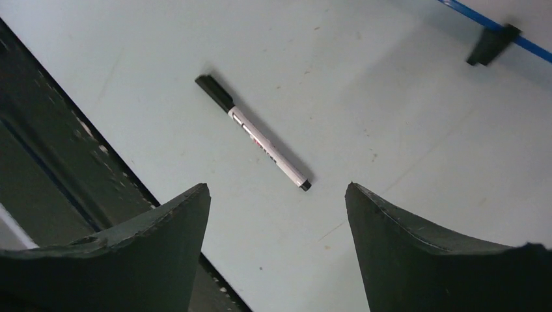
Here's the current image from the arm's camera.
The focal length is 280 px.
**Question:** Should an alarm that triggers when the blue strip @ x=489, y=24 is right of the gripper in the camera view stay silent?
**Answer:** no

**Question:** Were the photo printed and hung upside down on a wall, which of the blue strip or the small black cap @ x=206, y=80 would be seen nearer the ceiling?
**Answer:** the small black cap

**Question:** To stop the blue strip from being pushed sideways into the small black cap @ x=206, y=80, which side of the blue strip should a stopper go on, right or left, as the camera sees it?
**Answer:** left

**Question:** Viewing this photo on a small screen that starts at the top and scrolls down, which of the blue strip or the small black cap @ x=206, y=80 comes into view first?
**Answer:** the blue strip

